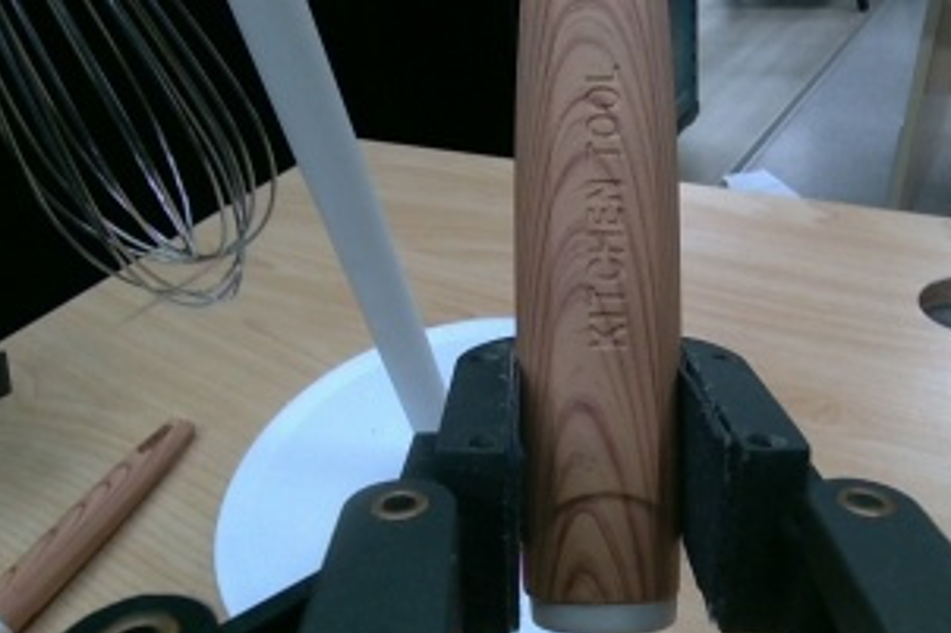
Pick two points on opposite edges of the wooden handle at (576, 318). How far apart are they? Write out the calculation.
Real size ≈ 2.2 cm
Edge pixels: (518, 318), (678, 318)
Apparent size = 678 - 518 = 160 px
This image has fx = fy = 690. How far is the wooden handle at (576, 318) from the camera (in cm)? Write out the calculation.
Distance from the camera = focal length · real size / apparent size = 690 · 2.2 / 160 = 9.5 cm
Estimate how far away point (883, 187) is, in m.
1.739
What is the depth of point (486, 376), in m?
0.093
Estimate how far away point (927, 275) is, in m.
0.373
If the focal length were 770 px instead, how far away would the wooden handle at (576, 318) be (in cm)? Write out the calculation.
Distance from the camera = focal length · real size / apparent size = 770 · 2.2 / 160 = 10.6 cm
